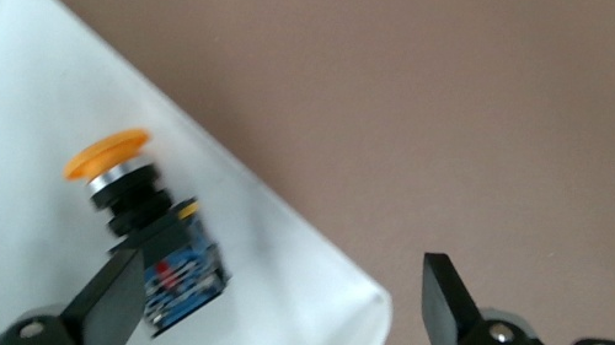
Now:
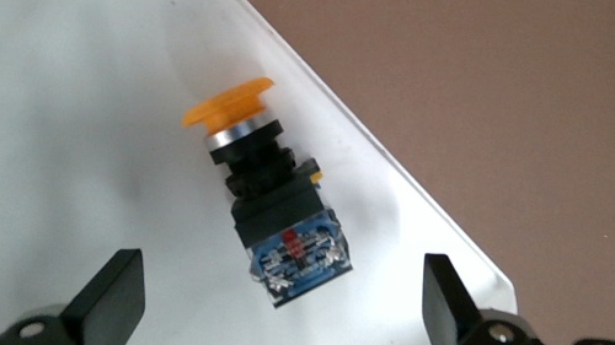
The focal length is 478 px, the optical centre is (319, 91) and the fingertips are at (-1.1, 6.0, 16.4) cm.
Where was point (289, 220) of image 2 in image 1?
[159, 253]
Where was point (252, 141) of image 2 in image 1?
[124, 185]
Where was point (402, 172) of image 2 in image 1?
[279, 201]
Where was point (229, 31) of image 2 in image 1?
[116, 92]
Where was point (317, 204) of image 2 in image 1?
[185, 236]
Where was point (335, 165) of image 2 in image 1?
[215, 201]
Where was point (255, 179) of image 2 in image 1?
[128, 219]
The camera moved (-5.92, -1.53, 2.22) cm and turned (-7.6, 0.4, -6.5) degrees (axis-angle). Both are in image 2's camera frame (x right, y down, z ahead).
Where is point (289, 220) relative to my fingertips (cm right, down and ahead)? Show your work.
In image 1: (159, 253)
Lens distortion: small
Without the rotation = (159, 253) rotated by (7.6, -0.4, 6.5) degrees = (147, 167)
Parallax in x = 147 - 289 = -142 px
Pixels from centre = 147 - 319 = -172 px
Depth = (focal length · move right - pixels from centre · move ahead) / parallax = (478 · (-5.92) - (-172) · 2.22) / (-142) = (-2829.76 - (-381.84)) / (-142) = -2447.92 / (-142) = 17.2 cm
Right of the camera = (x - centre x) · depth / focal length = (289 - 319) · 17.2 / 478 = -1.1 cm
Down from the camera = (y - centre y) · depth / focal length = (220 - 91) · 17.2 / 478 = 4.6 cm
Offset = (right, down, depth) - fingertips = (-1.1, 4.6, 17.2) - (-1.1, 6.0, 16.4) = (0.0, -1.4, 0.8) cm
Between the fingers? maybe
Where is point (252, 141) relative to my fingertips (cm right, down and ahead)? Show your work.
In image 1: (124, 185)
Lens distortion: small
Without the rotation = (124, 185) rotated by (7.6, -0.4, 6.5) degrees = (117, 98)
Parallax in x = 117 - 252 = -135 px
Pixels from centre = 117 - 319 = -202 px
Depth = (focal length · move right - pixels from centre · move ahead) / parallax = (478 · (-5.92) - (-202) · 2.22) / (-135) = (-2829.76 - (-448.44)) / (-135) = -2381.32 / (-135) = 17.6 cm
Right of the camera = (x - centre x) · depth / focal length = (252 - 319) · 17.6 / 478 = -2.5 cm
Down from the camera = (y - centre y) · depth / focal length = (141 - 91) · 17.6 / 478 = 1.8 cm
Offset = (right, down, depth) - fingertips = (-2.5, 1.8, 17.6) - (-1.1, 6.0, 16.4) = (-1.4, -4.2, 1.2) cm
Between the fingers? no
